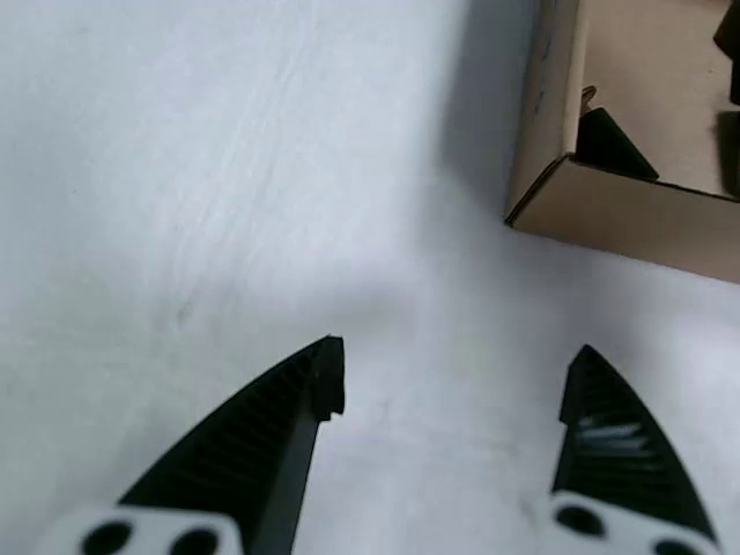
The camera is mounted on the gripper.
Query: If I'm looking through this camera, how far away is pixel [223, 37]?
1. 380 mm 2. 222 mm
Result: 2. 222 mm
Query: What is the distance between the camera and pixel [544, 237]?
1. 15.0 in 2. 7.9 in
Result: 2. 7.9 in
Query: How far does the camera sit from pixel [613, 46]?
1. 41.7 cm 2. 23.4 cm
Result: 2. 23.4 cm
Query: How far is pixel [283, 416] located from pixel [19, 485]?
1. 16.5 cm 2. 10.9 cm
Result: 2. 10.9 cm
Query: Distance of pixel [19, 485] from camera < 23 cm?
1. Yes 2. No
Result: 1. Yes
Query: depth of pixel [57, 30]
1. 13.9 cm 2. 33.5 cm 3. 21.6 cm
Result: 3. 21.6 cm
